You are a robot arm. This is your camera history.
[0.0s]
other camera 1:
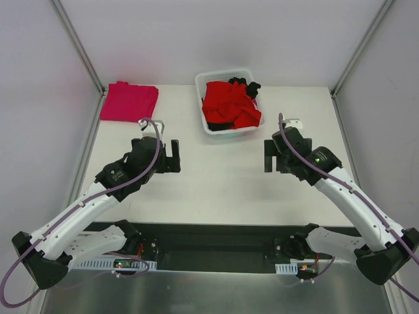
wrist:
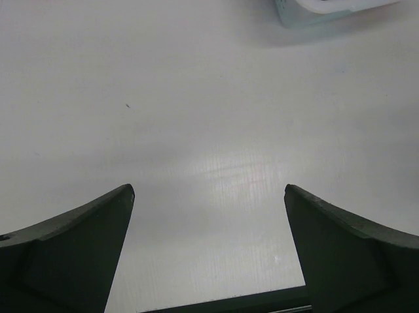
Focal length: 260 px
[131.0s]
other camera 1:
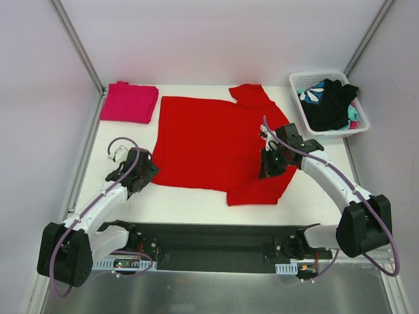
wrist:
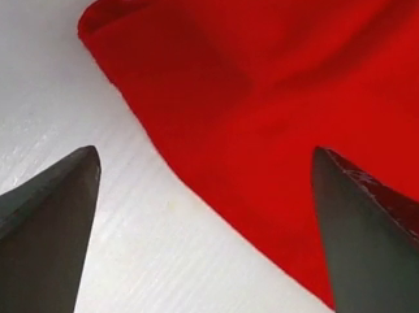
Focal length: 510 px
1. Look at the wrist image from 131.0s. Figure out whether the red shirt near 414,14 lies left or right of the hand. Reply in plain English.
Easy: right.
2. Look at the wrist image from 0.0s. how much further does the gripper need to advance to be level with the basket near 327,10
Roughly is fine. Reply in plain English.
22 centimeters from the fingertips.
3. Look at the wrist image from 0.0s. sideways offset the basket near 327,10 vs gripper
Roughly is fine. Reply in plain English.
Approximately 13 centimeters right.
